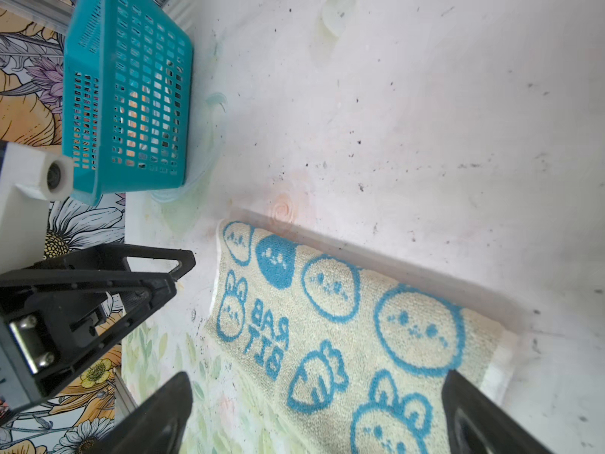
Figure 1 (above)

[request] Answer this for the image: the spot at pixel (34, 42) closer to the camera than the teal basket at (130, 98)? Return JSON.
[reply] {"result": false}
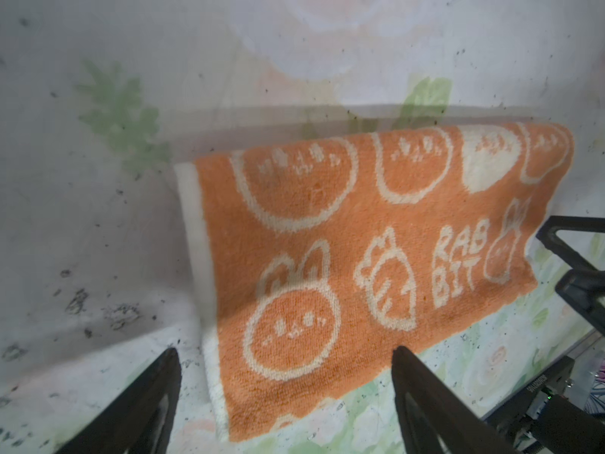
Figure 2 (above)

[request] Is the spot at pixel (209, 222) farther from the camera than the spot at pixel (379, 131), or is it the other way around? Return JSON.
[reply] {"result": "spot at pixel (379, 131)"}
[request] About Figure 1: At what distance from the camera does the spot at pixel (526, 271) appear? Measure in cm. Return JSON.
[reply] {"result_cm": 11.7}
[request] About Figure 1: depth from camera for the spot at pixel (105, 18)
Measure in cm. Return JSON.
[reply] {"result_cm": 27.7}
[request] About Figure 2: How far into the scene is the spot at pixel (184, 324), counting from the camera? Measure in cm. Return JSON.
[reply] {"result_cm": 11.1}
